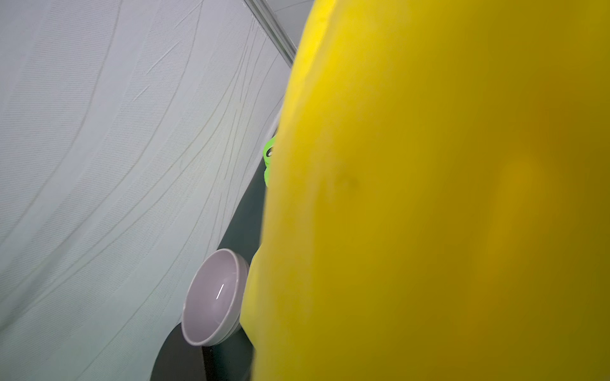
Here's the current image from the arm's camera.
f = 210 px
From this vantage point, how far off is the surface at <194, 312>? Roughly is fine. -> 313 mm
Which is farther out, the surface at <211, 278> or the surface at <206, 56>? -> the surface at <206, 56>
Tell me the distance from the camera to the surface at <131, 91>. Roughly is fine. -> 366 mm
For this image, determine the depth of the surface at <91, 327>. Roughly is fine. -> 325 mm
